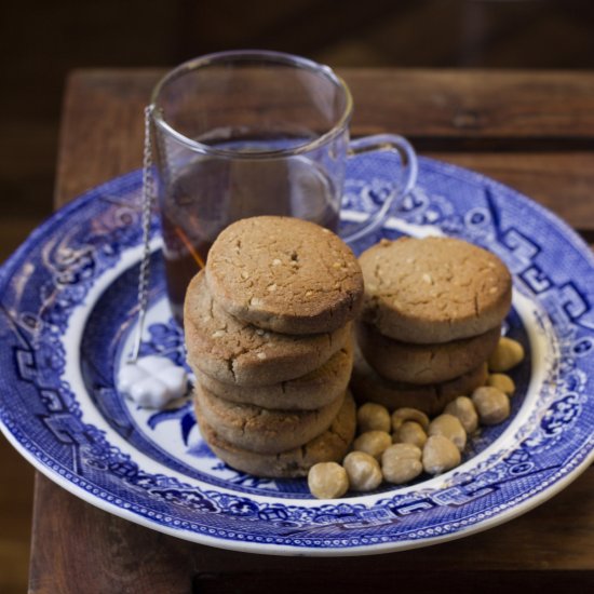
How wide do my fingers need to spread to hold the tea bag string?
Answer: About 2 millimeters, judging by the image.
